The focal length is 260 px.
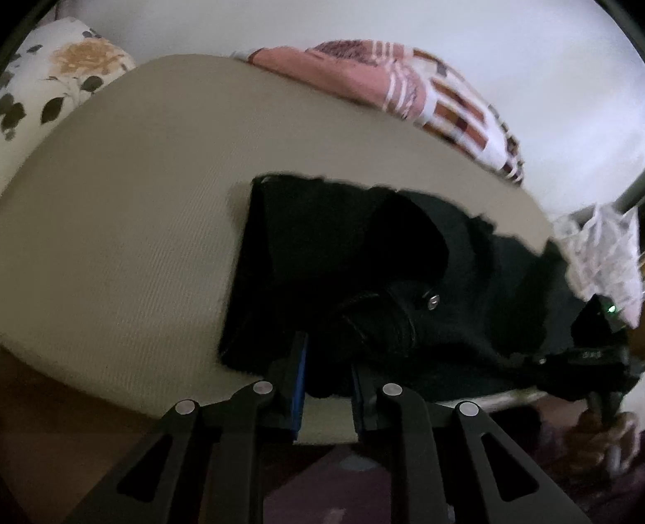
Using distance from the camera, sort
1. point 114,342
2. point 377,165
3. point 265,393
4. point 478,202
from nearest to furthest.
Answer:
point 265,393 < point 114,342 < point 377,165 < point 478,202

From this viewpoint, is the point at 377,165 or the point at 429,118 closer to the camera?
the point at 377,165

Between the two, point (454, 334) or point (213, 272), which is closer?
point (454, 334)

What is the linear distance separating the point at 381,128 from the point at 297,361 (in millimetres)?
373

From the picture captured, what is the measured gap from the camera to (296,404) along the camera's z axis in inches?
2.72

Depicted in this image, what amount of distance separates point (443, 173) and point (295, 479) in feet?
1.352

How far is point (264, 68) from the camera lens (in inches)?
13.66

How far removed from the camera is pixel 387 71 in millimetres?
365

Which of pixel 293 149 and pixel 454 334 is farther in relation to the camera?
pixel 293 149

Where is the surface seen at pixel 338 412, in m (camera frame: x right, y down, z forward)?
(0.009, 0.088, 0.129)

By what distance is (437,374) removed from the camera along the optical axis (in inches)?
4.37

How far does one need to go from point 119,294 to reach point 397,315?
0.521 feet

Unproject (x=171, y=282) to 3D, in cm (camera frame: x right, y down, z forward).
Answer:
(-9.3, 1.2, 13.5)

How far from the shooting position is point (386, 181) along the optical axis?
270mm

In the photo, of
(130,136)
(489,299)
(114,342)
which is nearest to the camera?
(114,342)

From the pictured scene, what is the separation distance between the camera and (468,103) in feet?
1.274

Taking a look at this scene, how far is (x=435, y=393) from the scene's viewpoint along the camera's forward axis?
10.9 cm

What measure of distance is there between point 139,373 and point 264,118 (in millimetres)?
281

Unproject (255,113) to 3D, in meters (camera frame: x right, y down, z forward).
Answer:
(-0.082, -0.181, 0.261)

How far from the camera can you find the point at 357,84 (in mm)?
318

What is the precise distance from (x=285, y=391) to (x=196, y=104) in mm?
320

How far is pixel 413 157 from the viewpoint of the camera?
1.094 feet

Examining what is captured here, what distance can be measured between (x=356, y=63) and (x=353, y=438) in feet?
1.817
